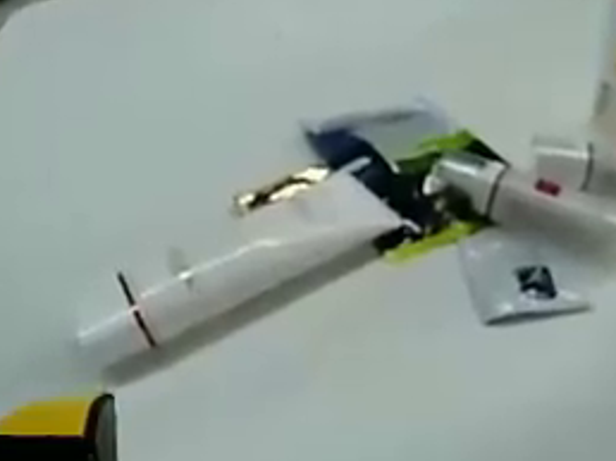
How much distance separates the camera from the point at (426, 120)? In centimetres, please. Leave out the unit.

38.7

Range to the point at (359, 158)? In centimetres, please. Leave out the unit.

34.9

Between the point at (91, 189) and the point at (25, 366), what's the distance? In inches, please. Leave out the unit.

6.1

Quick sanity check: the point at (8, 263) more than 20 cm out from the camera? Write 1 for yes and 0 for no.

1

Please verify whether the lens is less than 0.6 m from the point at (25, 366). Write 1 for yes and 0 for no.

1

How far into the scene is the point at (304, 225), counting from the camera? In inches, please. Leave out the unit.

10.9

